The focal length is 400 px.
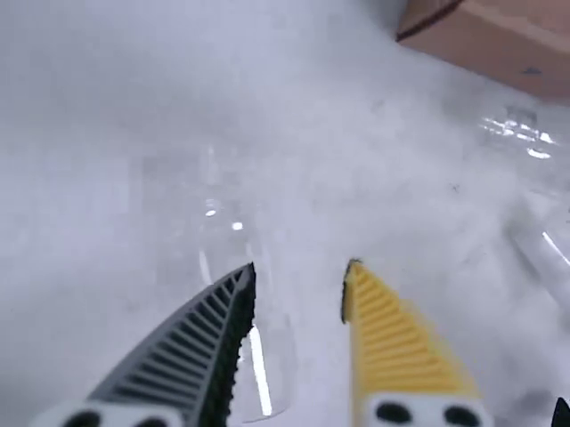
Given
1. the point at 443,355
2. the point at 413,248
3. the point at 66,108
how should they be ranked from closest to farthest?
the point at 443,355, the point at 66,108, the point at 413,248

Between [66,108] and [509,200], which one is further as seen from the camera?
[509,200]

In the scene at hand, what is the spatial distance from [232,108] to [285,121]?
0.081 feet

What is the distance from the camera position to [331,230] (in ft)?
0.64

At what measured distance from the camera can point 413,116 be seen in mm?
190

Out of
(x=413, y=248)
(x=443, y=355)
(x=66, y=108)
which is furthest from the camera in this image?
(x=413, y=248)

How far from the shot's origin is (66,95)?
17.0 centimetres

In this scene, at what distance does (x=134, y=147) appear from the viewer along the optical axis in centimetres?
17.7

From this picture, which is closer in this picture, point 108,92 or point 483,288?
point 108,92

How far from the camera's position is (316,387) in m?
0.21

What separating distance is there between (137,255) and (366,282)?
0.368 ft

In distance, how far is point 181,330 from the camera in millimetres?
99

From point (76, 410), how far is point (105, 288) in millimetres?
120

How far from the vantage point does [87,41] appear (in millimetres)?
168

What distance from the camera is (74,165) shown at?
175 mm

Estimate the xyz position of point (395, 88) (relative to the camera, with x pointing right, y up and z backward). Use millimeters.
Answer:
(51, 58, -187)

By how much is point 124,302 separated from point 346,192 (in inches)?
4.59

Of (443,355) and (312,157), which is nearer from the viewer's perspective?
(443,355)

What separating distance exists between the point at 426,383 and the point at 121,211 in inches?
5.75

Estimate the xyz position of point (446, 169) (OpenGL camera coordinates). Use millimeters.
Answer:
(78, 22, -197)

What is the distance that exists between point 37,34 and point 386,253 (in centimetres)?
18.2

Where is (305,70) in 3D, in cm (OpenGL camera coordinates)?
(0.9, 6.5, -18.1)

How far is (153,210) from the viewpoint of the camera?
183mm
